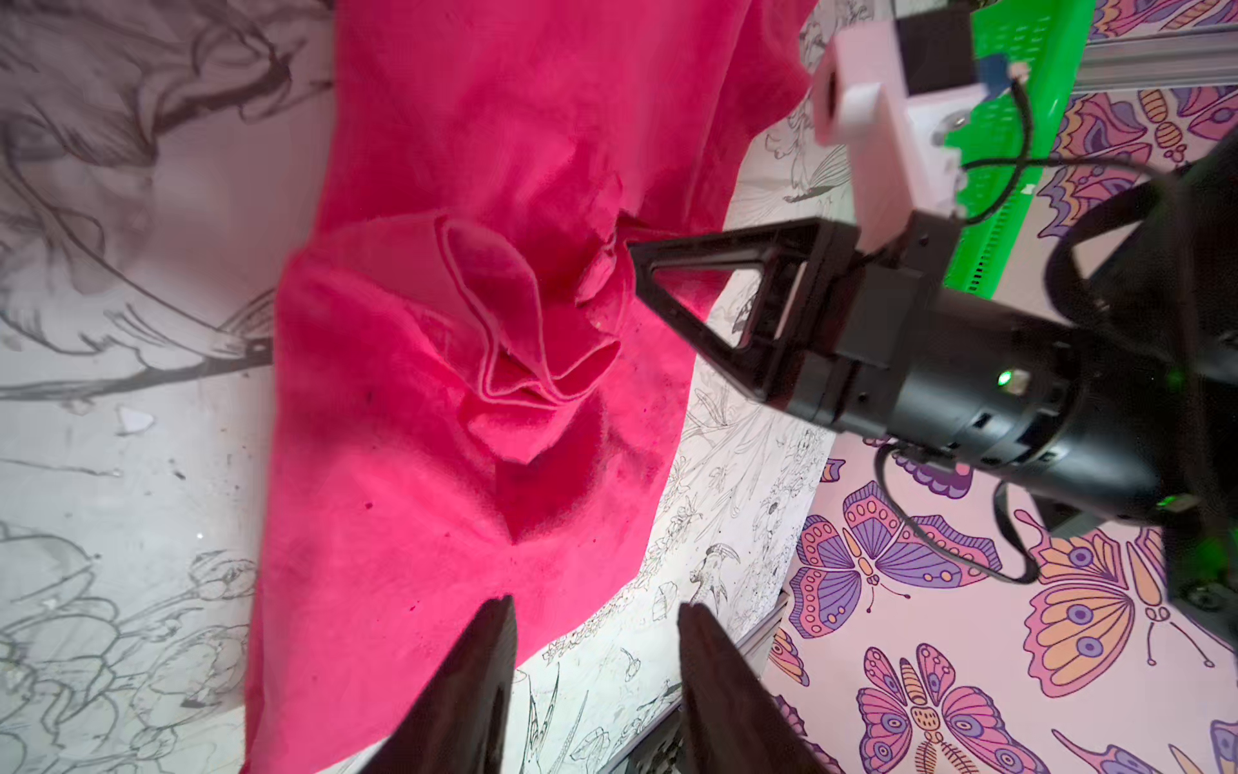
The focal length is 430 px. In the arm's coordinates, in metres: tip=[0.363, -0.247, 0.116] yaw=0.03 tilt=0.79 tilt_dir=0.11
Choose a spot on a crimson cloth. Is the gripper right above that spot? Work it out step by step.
Crimson cloth: at (483, 377)
Spot straight below the gripper: (449, 483)
Gap right in the image ≈ 0.011 m
Gap up in the image ≈ 0.035 m
Image right, in the arm's axes = (cos(yaw), sin(yaw)) = (cos(0.03), sin(0.03)) = (1.000, 0.030)
Image up, in the arm's axes = (-sin(yaw), cos(yaw)) = (-0.030, 1.000)
Move = gap right × image right + gap up × image up = 0.011 × (1.000, 0.030) + 0.035 × (-0.030, 1.000) = (0.010, 0.035) m
Target = tip + move = (0.363, -0.247) + (0.010, 0.035) = (0.373, -0.212) m
Length of the move = √(0.010² + 0.035²) = 0.036 m
Lined up (within 0.02 m)? 0.036 ≥ 0.02, so no
